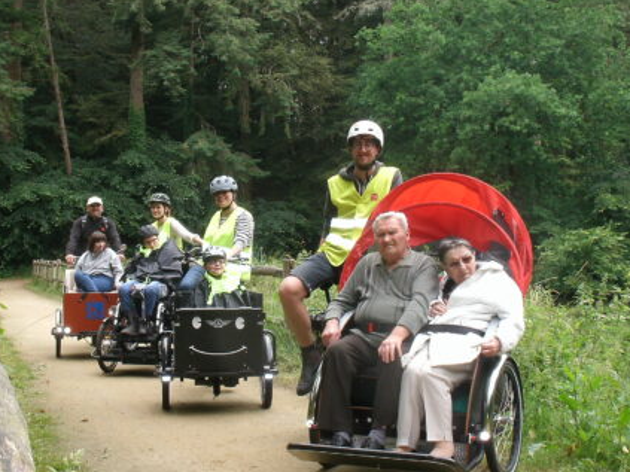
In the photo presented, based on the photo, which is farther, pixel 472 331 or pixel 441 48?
pixel 441 48

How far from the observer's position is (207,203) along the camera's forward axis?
36.2m

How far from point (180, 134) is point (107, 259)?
26591 mm

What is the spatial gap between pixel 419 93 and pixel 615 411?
2777 centimetres

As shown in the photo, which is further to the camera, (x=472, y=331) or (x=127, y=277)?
(x=127, y=277)

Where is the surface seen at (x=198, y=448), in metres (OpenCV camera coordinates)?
(-0.80, 1.47, 6.79)

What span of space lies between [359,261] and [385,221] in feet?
1.22

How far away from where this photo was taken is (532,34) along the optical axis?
105 feet

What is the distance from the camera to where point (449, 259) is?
631cm

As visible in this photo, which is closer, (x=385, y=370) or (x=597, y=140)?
(x=385, y=370)

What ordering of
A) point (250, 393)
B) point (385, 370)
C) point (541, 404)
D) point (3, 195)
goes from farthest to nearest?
point (3, 195)
point (250, 393)
point (541, 404)
point (385, 370)

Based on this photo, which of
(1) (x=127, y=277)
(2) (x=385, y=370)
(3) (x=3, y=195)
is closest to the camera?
(2) (x=385, y=370)

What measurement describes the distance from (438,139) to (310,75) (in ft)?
21.7

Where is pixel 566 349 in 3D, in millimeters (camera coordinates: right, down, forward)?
(2046, 921, 8094)

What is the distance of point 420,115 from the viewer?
3372 centimetres

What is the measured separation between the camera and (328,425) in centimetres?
580

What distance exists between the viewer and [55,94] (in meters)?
36.2

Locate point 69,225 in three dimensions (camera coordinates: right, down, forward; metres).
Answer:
(-8.58, -0.36, 34.28)

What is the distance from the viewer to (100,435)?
7.20 m

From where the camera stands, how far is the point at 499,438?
602 cm

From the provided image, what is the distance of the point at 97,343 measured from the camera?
10709 millimetres

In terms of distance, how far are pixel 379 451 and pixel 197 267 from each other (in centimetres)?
499

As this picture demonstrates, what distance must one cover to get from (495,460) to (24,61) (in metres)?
32.5
